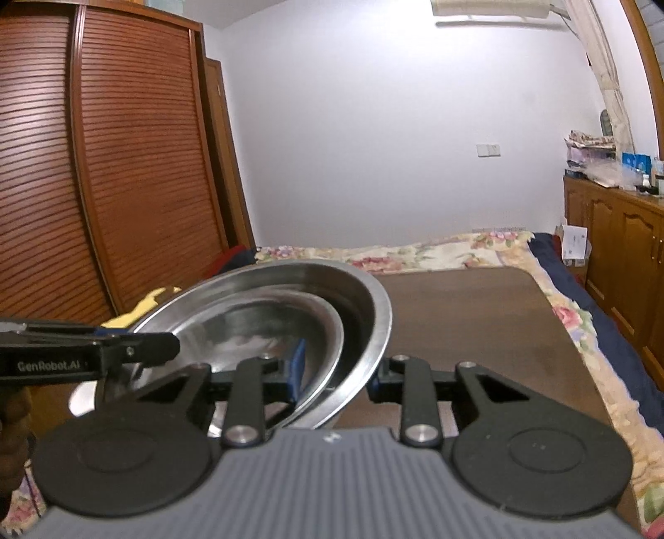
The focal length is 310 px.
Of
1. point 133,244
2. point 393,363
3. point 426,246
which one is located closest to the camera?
point 393,363

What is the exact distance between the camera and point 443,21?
154.3cm

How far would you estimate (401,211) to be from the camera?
2.19m

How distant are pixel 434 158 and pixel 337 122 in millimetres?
755

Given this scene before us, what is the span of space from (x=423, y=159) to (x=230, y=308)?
2103 millimetres

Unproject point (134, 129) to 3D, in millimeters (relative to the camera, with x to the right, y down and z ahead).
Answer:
(-780, -555, 911)

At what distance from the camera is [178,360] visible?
176 millimetres

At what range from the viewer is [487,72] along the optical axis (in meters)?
1.61

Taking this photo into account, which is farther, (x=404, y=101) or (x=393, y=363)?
(x=404, y=101)

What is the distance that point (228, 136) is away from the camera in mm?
2273

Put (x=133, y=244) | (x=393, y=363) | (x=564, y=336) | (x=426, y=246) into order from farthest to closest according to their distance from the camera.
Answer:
(x=426, y=246), (x=133, y=244), (x=564, y=336), (x=393, y=363)

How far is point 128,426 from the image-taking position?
4.8cm

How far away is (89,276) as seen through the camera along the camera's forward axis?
79.1cm

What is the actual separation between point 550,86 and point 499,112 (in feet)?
1.67

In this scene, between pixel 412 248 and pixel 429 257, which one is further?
pixel 412 248

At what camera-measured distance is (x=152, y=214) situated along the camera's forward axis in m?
1.05

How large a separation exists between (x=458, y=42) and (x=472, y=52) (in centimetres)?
12.1

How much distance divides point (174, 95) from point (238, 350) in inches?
55.69

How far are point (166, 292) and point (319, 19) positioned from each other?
2.29 metres

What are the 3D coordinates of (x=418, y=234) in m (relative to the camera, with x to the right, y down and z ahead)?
(0.625, -0.274, 2.215)

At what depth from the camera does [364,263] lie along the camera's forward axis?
139.0cm

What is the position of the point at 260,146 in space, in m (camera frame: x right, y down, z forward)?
(-0.612, -1.029, 2.338)
